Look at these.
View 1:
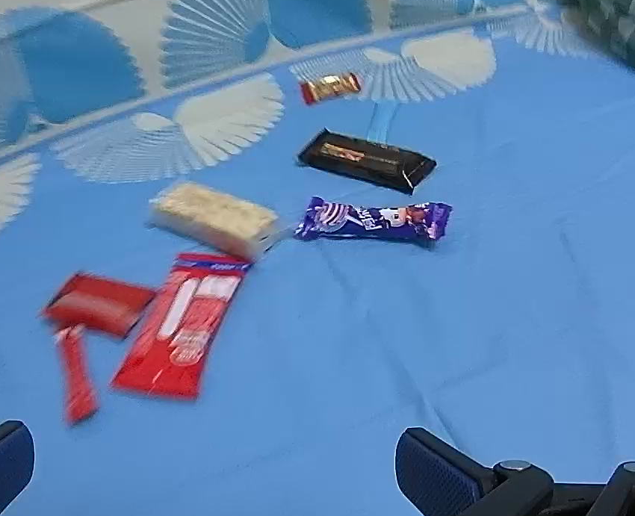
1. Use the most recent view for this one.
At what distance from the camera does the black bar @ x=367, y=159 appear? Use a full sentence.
The camera is separated from the black bar @ x=367, y=159 by 499 mm.
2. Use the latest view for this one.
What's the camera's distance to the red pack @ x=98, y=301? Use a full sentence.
The z-distance from the camera to the red pack @ x=98, y=301 is 405 mm.
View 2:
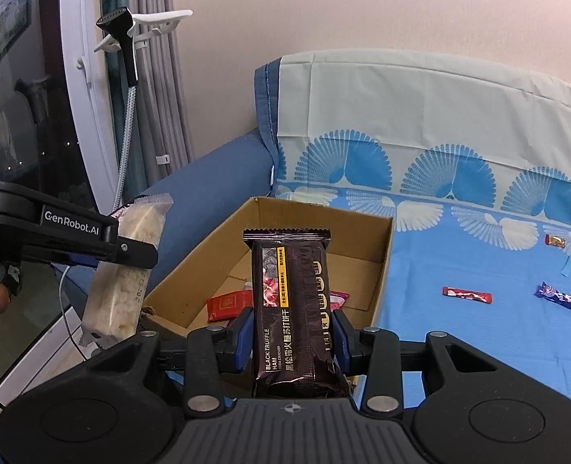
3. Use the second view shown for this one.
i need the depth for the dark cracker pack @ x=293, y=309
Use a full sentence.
Seen from the camera, the dark cracker pack @ x=293, y=309 lies at a depth of 133 mm.
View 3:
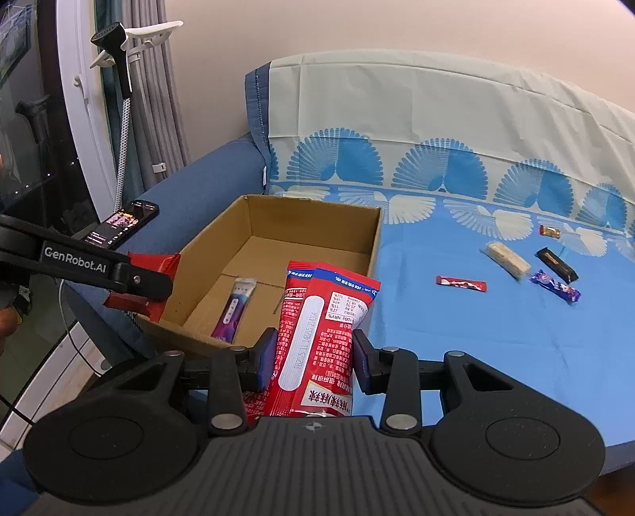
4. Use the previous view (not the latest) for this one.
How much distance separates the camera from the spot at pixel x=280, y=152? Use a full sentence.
Seen from the camera, the spot at pixel x=280, y=152 lies at a depth of 852 mm.
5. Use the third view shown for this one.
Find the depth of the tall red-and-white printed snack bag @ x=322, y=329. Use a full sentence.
The estimated depth of the tall red-and-white printed snack bag @ x=322, y=329 from the camera is 137 mm.
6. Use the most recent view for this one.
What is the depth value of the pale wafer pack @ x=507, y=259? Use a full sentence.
Looking through the camera, the pale wafer pack @ x=507, y=259 is about 534 mm away.
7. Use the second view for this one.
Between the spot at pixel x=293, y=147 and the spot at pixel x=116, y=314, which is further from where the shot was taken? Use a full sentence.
Of the pair the spot at pixel x=116, y=314 and the spot at pixel x=293, y=147, the one farther out is the spot at pixel x=293, y=147.
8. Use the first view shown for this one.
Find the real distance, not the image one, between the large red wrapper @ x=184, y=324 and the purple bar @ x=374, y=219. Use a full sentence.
As the crow flies, the large red wrapper @ x=184, y=324 to the purple bar @ x=374, y=219 is 163 mm.
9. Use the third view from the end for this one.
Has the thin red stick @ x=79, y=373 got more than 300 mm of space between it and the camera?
yes
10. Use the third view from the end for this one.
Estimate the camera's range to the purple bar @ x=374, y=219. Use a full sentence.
Along the camera's viewing axis, the purple bar @ x=374, y=219 is 428 mm out.
